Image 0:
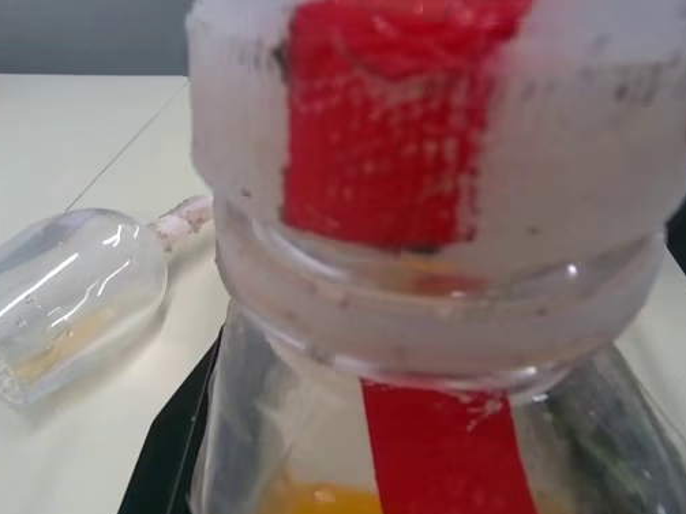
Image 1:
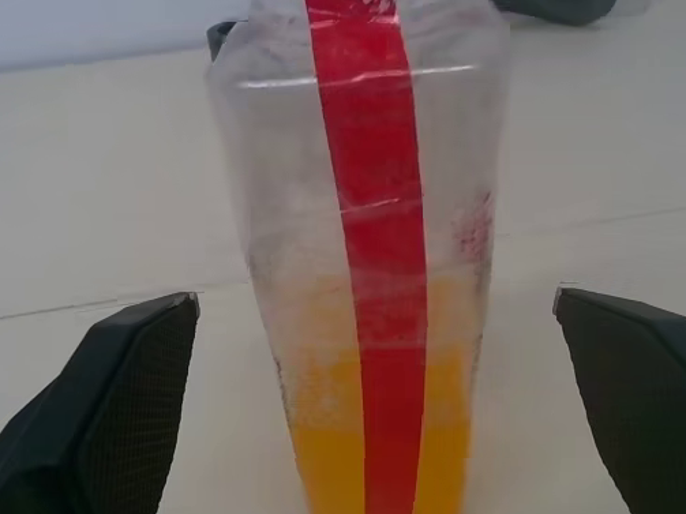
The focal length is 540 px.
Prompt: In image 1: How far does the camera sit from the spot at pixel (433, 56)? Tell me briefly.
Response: Maybe 83 mm.

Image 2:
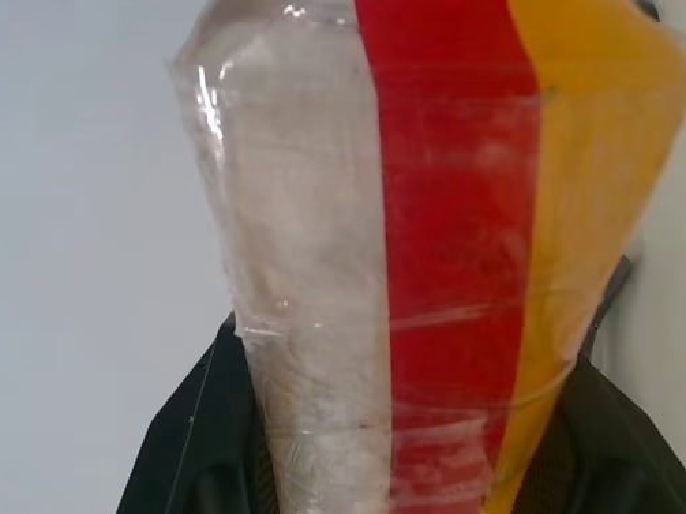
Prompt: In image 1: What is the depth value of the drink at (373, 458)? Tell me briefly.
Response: I'd estimate 124 mm.

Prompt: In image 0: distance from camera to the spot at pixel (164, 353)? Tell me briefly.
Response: The spot at pixel (164, 353) sits about 271 mm away.

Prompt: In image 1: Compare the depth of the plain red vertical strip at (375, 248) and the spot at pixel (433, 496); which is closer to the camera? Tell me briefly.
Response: I'd say the plain red vertical strip at (375, 248).

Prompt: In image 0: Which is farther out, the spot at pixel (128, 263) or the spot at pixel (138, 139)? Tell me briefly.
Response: Probably the spot at pixel (138, 139).

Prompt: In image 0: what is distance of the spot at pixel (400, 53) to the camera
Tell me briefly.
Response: Its depth is about 123 mm.

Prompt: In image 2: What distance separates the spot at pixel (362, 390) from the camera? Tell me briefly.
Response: Roughly 65 mm from the viewpoint.

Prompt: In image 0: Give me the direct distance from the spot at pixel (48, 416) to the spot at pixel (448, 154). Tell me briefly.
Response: roughly 216 mm

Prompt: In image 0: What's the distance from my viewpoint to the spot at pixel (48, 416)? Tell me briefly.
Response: The camera is 241 mm from the spot at pixel (48, 416).

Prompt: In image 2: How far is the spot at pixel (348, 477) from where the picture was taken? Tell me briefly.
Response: It's roughly 69 mm from the lens.

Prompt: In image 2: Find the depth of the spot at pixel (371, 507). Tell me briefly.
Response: I'd say 70 mm.

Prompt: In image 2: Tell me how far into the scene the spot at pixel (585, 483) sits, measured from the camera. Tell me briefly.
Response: Close to 62 mm.

